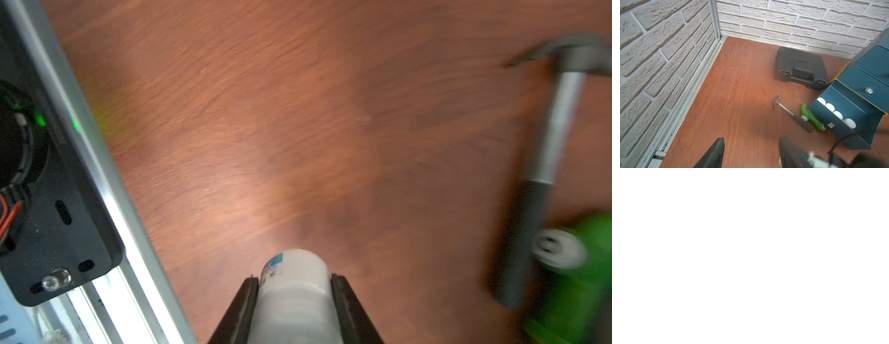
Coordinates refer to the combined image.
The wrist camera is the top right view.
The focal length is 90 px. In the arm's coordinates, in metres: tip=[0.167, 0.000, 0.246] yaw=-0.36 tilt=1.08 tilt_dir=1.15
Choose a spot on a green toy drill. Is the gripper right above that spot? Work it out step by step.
Green toy drill: pixel (808, 116)
Going straight down, the gripper lands at: (744, 150)
Gap right in the image ≈ 0.246 m
Gap up in the image ≈ 0.105 m
Image right, in the arm's axes = (cos(yaw), sin(yaw)) = (cos(-0.36), sin(-0.36)) = (0.936, -0.352)
Image up, in the arm's axes = (-sin(yaw), cos(yaw)) = (0.352, 0.936)
Move = gap right × image right + gap up × image up = 0.246 × (0.936, -0.352) + 0.105 × (0.352, 0.936) = (0.267, 0.012) m
Goal = tip + move = (0.167, 0.000) + (0.267, 0.012) = (0.434, 0.012) m
Distance to move = √(0.267² + 0.012²) = 0.267 m
Lined up (within 0.02 m)? 0.267 ≥ 0.02, so no
